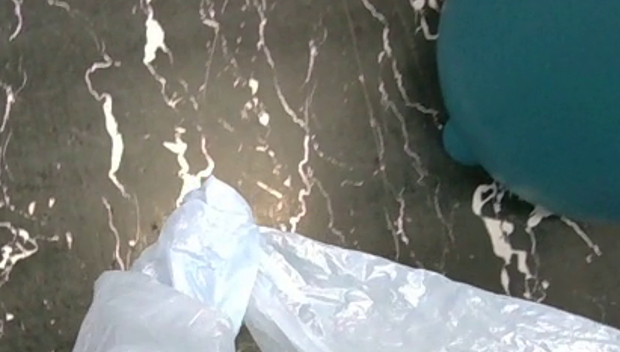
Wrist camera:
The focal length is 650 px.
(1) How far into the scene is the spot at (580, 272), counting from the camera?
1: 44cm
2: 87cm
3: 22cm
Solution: 1: 44cm
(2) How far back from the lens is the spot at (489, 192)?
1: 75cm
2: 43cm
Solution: 2: 43cm
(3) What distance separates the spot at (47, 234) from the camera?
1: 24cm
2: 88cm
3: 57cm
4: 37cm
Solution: 4: 37cm
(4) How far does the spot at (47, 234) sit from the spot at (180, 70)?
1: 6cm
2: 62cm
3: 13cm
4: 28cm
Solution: 3: 13cm
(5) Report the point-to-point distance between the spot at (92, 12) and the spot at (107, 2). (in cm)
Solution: 1cm
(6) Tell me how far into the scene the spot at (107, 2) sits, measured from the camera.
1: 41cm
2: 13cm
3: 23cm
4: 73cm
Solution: 1: 41cm
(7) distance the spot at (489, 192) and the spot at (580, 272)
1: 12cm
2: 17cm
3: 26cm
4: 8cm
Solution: 4: 8cm
